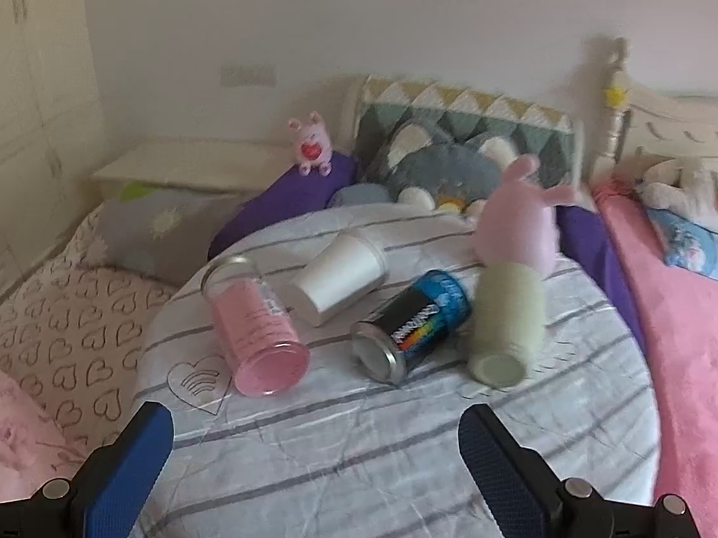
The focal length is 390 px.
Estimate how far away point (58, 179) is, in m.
1.572
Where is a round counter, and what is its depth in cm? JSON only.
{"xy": [385, 478], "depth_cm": 27.3}
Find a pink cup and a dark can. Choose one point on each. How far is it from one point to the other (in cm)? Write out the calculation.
Pink cup: pixel (260, 332), depth ~ 31.0 cm
Dark can: pixel (413, 328), depth ~ 31.8 cm
Difference in the image plane ~ 12.4 cm
Depth difference = 31.8 - 31.0 = 0.8 cm
Distance = sqrt(difference in the image plane**2 + depth difference**2) = sqrt(12.4**2 + 0.8**2) = 12.4 cm
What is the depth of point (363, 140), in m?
1.097
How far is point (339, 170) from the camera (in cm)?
104.2
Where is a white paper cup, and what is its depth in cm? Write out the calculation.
Pixel: (343, 277)
Opposite edges: (315, 258), (356, 300)
Size in pixels = sqrt((356 - 315)**2 + (300 - 258)**2) = 59 px
Physical size ~ 6.0 cm
Distance = focal length * physical size / size in pixels = 390 * 6.0 / 59 = 39.7 cm
